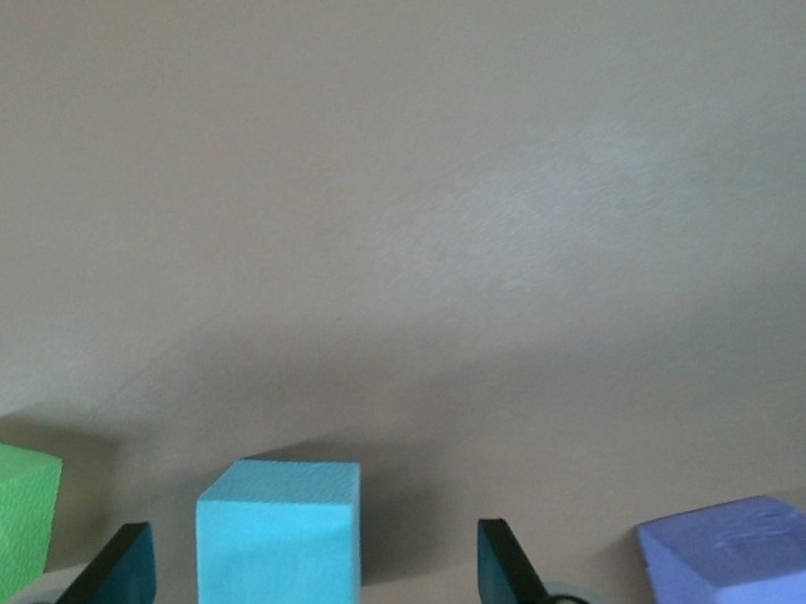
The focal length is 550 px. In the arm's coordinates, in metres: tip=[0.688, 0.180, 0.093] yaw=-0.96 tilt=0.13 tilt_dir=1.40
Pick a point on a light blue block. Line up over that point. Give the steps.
Light blue block: pixel (279, 523)
Where the gripper would land: (349, 447)
Gap right in the image: about -0.021 m
Gap up in the image: about -0.014 m
Image right, in the arm's axes = (cos(yaw), sin(yaw)) = (cos(-0.96), sin(-0.96)) = (0.574, -0.819)
Image up, in the arm's axes = (-sin(yaw), cos(yaw)) = (0.819, 0.574)
Move = gap right * image right + gap up * image up = -0.021 * (0.574, -0.819) + (-0.014) * (0.819, 0.574) = (-0.024, 0.009) m
New position = tip + move = (0.688, 0.180) + (-0.024, 0.009) = (0.664, 0.189) m
Distance to move = sqrt((-0.024)^2 + 0.009^2) = 0.026 m
Lined up already (within 0.02 m)? 0.026 >= 0.02, so no
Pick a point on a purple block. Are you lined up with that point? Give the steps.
Purple block: pixel (725, 563)
Where the gripper would land: (349, 447)
Gap right in the image: about 0.150 m
Gap up in the image: about -0.034 m
Image right, in the arm's axes = (cos(yaw), sin(yaw)) = (cos(-0.96), sin(-0.96)) = (0.574, -0.819)
Image up, in the arm's axes = (-sin(yaw), cos(yaw)) = (0.819, 0.574)
Move = gap right * image right + gap up * image up = 0.150 * (0.574, -0.819) + (-0.034) * (0.819, 0.574) = (0.058, -0.142) m
New position = tip + move = (0.688, 0.180) + (0.058, -0.142) = (0.746, 0.038) m
Distance to move = sqrt(0.058^2 + (-0.142)^2) = 0.153 m
Lined up (within 0.02 m)? 0.153 >= 0.02, so no
